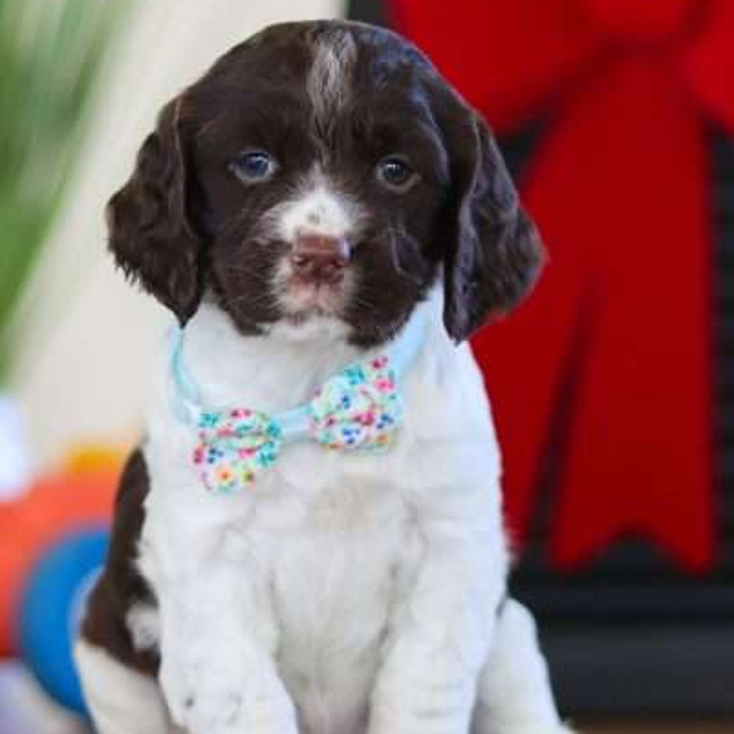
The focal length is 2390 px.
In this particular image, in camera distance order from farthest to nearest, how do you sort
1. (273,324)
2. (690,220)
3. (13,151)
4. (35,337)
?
(35,337) > (13,151) > (690,220) > (273,324)

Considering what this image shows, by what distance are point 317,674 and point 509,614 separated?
0.24 metres

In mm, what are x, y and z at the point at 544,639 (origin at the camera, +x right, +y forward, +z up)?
(241, 3252, -370)

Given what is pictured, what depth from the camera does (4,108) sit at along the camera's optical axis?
166 inches

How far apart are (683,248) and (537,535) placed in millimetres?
441

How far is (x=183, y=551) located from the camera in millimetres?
2029

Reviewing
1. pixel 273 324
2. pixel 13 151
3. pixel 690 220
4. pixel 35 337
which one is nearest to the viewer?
pixel 273 324

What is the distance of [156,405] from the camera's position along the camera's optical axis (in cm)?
210

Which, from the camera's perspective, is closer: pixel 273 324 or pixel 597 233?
pixel 273 324

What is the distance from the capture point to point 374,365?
2.04 m

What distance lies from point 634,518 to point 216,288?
4.34 feet

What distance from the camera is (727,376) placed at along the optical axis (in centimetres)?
325

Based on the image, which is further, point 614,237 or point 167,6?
point 167,6

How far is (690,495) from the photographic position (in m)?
3.20

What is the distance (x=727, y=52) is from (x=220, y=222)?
137cm

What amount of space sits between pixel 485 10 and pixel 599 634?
34.0 inches

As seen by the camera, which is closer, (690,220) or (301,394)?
(301,394)

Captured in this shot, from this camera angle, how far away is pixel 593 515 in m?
3.23

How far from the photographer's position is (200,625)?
2020mm

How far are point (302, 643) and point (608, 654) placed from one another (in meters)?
1.23

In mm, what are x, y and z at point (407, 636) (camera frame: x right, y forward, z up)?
(35, 2052, -231)

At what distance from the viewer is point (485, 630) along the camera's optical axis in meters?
2.09

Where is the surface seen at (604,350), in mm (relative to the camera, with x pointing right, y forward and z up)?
(320, 3217, 22)
